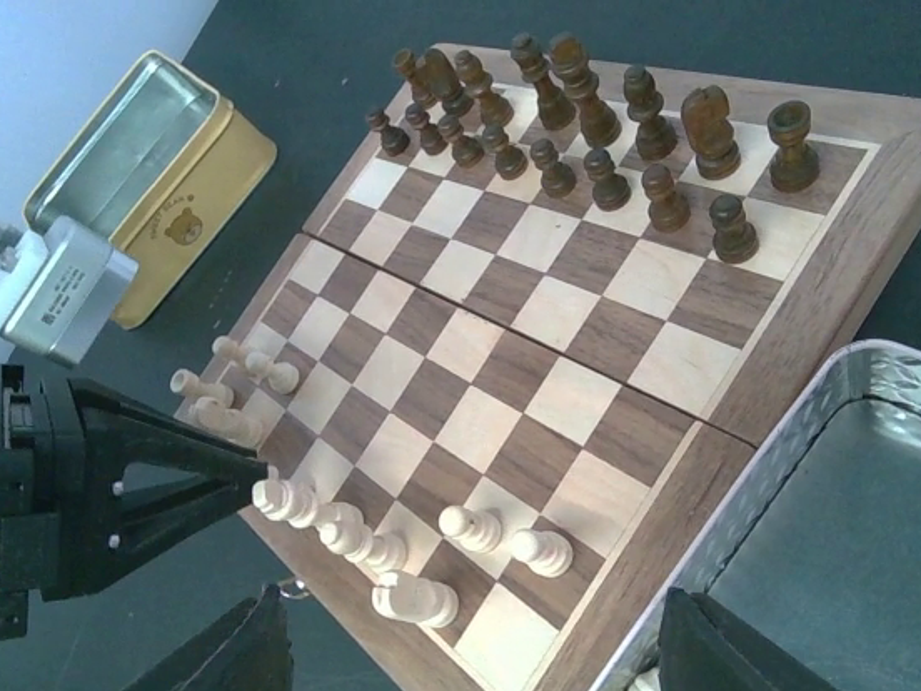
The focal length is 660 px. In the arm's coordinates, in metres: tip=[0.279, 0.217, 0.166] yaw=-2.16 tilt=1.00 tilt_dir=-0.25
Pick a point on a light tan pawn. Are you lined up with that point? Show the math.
Light tan pawn: pixel (412, 600)
Spot straight below the gripper: (673, 682)
Gap right in the picture ≈ -0.080 m
Gap up in the picture ≈ 0.027 m
Picture right, in the arm's axes = (cos(yaw), sin(yaw)) = (cos(-2.16), sin(-2.16)) = (-0.556, -0.831)
Picture up, in the arm's axes = (-sin(yaw), cos(yaw)) = (0.831, -0.556)
Move = gap right * picture right + gap up * picture up = -0.080 * (-0.556, -0.831) + 0.027 * (0.831, -0.556) = (0.067, 0.051) m
New position = tip + move = (0.279, 0.217) + (0.067, 0.051) = (0.346, 0.268) m
Length of the move = sqrt(0.067^2 + 0.051^2) = 0.084 m
Lined up (within 0.02 m)? 0.084 >= 0.02, so no
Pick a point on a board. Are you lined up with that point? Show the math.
Board: pixel (723, 341)
Spot straight below the gripper: (673, 682)
Gap right in the picture ≈ 0.035 m
Gap up in the picture ≈ 0.112 m
Picture right, in the arm's axes = (cos(yaw), sin(yaw)) = (cos(-2.16), sin(-2.16)) = (-0.556, -0.831)
Picture up, in the arm's axes = (-sin(yaw), cos(yaw)) = (0.831, -0.556)
Move = gap right * picture right + gap up * picture up = 0.035 * (-0.556, -0.831) + 0.112 * (0.831, -0.556) = (0.074, -0.091) m
New position = tip + move = (0.279, 0.217) + (0.074, -0.091) = (0.353, 0.126) m
Length of the move = sqrt(0.074^2 + (-0.091)^2) = 0.117 m
Lined up (within 0.02 m)? 0.117 >= 0.02, so no
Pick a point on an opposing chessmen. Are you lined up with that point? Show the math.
Opposing chessmen: pixel (556, 112)
Spot straight below the gripper: (673, 682)
Gap right in the picture ≈ -0.015 m
Gap up in the picture ≈ 0.250 m
Picture right, in the arm's axes = (cos(yaw), sin(yaw)) = (cos(-2.16), sin(-2.16)) = (-0.556, -0.831)
Picture up, in the arm's axes = (-sin(yaw), cos(yaw)) = (0.831, -0.556)
Move = gap right * picture right + gap up * picture up = -0.015 * (-0.556, -0.831) + 0.250 * (0.831, -0.556) = (0.216, -0.127) m
New position = tip + move = (0.279, 0.217) + (0.216, -0.127) = (0.495, 0.090) m
Length of the move = sqrt(0.216^2 + (-0.127)^2) = 0.251 m
Lined up (within 0.02 m)? 0.251 >= 0.02, so no
